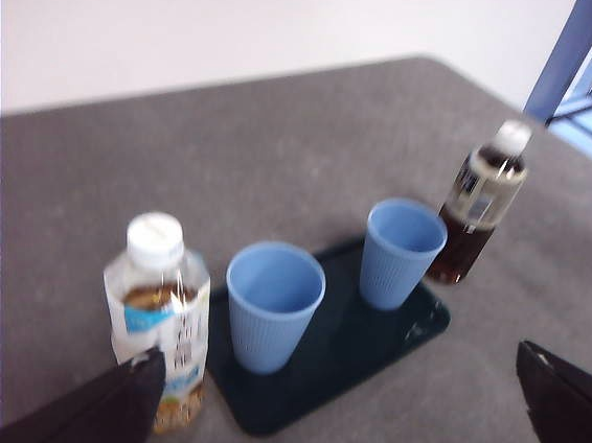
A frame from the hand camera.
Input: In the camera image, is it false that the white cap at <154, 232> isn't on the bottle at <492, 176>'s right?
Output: No.
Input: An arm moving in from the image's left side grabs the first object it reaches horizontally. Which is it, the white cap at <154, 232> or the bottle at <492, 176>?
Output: The white cap.
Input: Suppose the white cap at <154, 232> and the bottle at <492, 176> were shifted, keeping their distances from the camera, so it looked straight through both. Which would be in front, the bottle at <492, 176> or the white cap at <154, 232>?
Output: The white cap.
